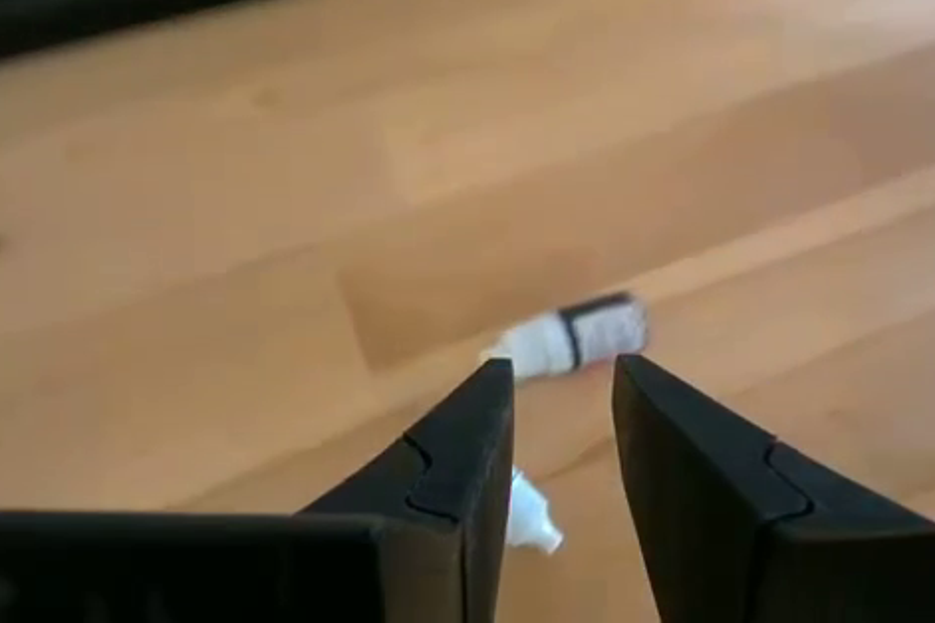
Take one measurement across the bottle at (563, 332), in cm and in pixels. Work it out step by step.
Physical size ≈ 1.9 cm
Edge pixels: (557, 311), (574, 370)
Size in the image = √((574 − 557)² + (370 − 311)²) = 61 px
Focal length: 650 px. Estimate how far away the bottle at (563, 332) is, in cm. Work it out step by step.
Distance = focal length × physical size / size in the image = 650 × 1.9 / 61 = 20.2 cm
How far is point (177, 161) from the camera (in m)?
0.215
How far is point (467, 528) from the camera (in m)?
0.061
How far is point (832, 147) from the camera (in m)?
0.244
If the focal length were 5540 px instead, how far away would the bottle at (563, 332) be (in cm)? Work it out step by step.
Distance = focal length × physical size / size in the image = 5540 × 1.9 / 61 = 172.6 cm
